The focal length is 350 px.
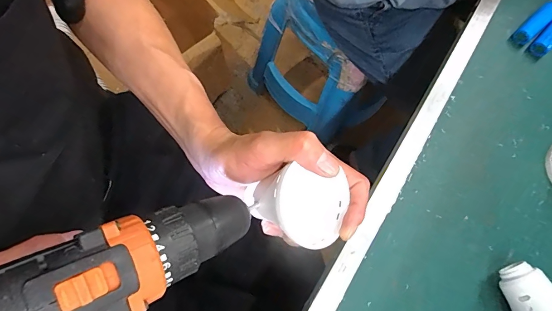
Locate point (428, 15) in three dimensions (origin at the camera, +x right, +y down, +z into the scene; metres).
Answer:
(0.239, -0.220, 0.557)

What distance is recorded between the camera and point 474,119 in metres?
0.380

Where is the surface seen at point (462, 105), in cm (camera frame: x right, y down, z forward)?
(20.0, -5.3, 38.2)

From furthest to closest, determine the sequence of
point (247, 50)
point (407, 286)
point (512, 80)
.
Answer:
point (247, 50) → point (512, 80) → point (407, 286)

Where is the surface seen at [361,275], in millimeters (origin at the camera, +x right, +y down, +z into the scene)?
(77, 108, 320)

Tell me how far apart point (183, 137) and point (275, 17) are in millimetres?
654

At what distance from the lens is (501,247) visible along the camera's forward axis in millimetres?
342

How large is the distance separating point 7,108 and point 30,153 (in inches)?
2.02

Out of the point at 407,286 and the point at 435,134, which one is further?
the point at 435,134

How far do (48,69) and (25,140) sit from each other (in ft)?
0.204

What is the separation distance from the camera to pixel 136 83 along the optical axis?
0.325 meters

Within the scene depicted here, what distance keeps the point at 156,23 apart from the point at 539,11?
0.429 meters

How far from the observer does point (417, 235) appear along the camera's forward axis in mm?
338

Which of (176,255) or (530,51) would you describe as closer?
(176,255)

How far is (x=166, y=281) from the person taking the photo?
0.681ft

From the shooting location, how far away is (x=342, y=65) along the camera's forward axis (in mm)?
796

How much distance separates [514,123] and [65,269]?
1.407 ft

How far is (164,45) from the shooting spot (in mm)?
325

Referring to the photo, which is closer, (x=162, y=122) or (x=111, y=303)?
(x=111, y=303)

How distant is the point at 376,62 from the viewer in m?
0.617

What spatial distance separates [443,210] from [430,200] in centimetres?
1.6

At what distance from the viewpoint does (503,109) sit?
389 mm

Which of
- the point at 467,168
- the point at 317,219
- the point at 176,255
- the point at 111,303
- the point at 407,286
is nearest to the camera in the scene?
the point at 111,303
